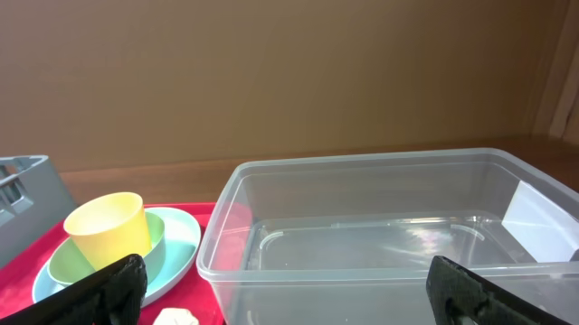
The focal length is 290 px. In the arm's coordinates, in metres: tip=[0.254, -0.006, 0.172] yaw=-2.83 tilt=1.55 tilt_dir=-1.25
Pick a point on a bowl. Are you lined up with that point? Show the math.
Bowl: pixel (71, 267)
Spot straight below the gripper: below the image
Offset right in the image ≈ -0.244 m
Offset up in the image ≈ 0.158 m
Image right, in the arm's axes = (cos(yaw), sin(yaw)) = (cos(-2.83), sin(-2.83)) = (-0.952, -0.307)
Image up, in the arm's axes = (-sin(yaw), cos(yaw)) = (0.307, -0.952)
Move = offset right · image right + offset up · image up = -0.244 · (-0.952, -0.307) + 0.158 · (0.307, -0.952) = (0.281, -0.076) m
New position = tip + move = (0.254, -0.006) + (0.281, -0.076) = (0.535, -0.082) m
Distance to move = √(0.281² + (-0.076)²) = 0.291 m
Lined up (within 0.02 m)? 0.291 ≥ 0.02, so no
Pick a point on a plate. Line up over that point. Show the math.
Plate: pixel (182, 226)
Spot straight below the gripper: below the image
Offset right in the image ≈ -0.157 m
Offset up in the image ≈ 0.247 m
Image right, in the arm's axes = (cos(yaw), sin(yaw)) = (cos(-2.83), sin(-2.83)) = (-0.952, -0.307)
Image up, in the arm's axes = (-sin(yaw), cos(yaw)) = (0.307, -0.952)
Move = offset right · image right + offset up · image up = -0.157 · (-0.952, -0.307) + 0.247 · (0.307, -0.952) = (0.225, -0.187) m
New position = tip + move = (0.254, -0.006) + (0.225, -0.187) = (0.479, -0.193) m
Distance to move = √(0.225² + (-0.187)²) = 0.293 m
Lined up already (within 0.02 m)? 0.293 ≥ 0.02, so no
